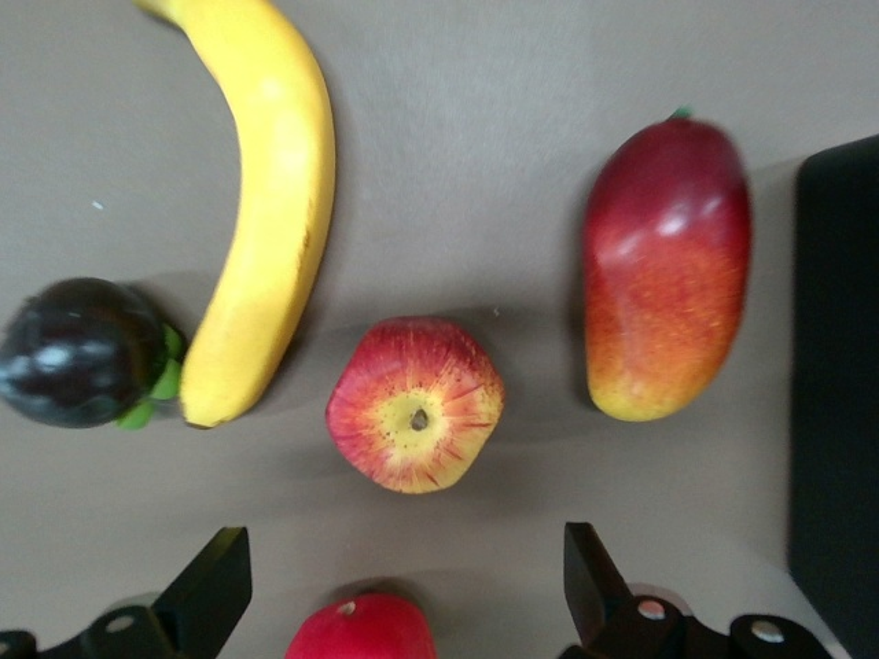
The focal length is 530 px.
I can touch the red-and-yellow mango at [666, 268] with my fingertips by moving 9.0 centimeters to the right, 8.4 centimeters up and 3.3 centimeters forward.
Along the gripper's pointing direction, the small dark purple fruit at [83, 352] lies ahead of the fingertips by 4.2 centimeters.
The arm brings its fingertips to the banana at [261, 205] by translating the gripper 5.9 centimeters to the left, 10.8 centimeters up and 4.7 centimeters forward.
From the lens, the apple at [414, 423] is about 19.9 centimeters away.
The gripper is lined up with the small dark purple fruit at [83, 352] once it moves 12.8 centimeters to the left and 5.2 centimeters up.
